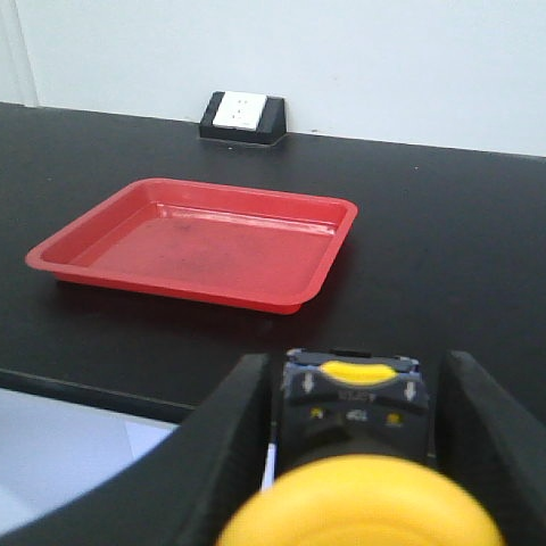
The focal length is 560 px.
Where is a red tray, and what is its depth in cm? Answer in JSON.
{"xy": [230, 245], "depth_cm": 72.1}
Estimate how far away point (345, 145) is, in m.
1.08
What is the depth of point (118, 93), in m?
1.19
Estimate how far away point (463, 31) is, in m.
0.98
